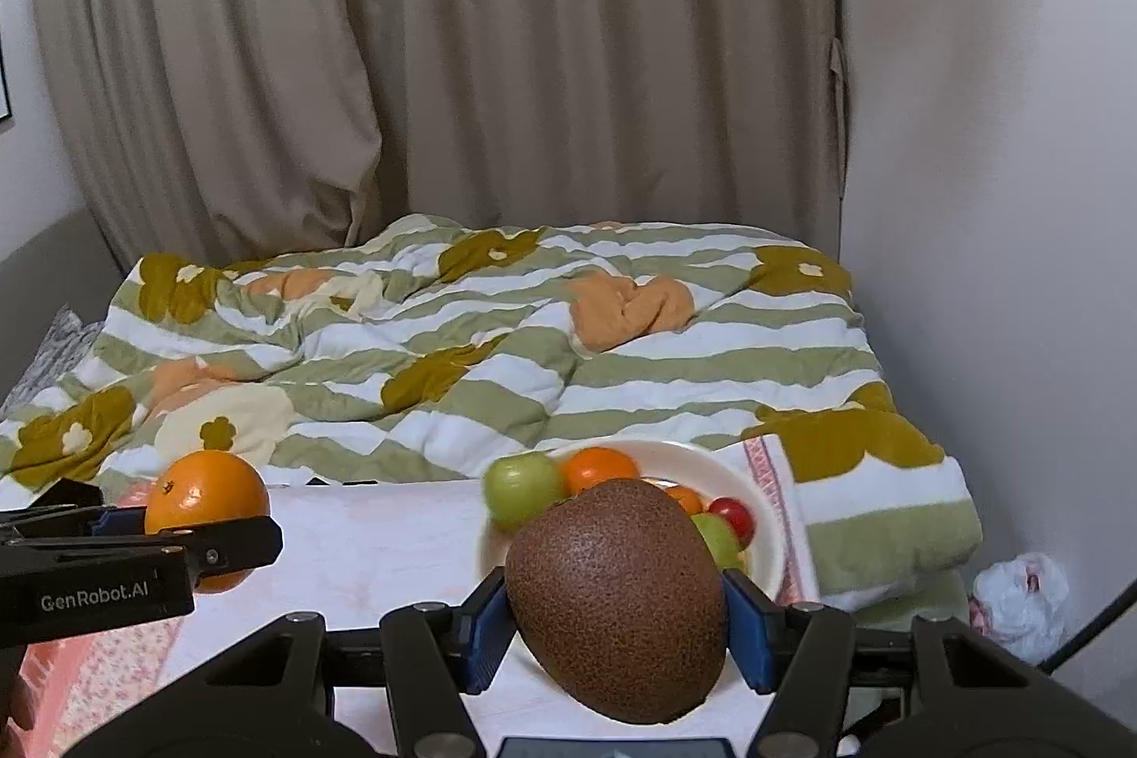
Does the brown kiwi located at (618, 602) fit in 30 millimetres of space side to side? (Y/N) N
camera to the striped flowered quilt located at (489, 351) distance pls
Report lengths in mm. 910 millimetres
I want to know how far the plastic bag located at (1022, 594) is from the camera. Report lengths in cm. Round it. 61 centimetres
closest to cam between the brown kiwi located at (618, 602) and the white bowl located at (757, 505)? The brown kiwi
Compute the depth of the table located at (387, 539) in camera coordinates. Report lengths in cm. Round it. 42 centimetres
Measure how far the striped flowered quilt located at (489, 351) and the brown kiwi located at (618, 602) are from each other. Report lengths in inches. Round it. 33 inches
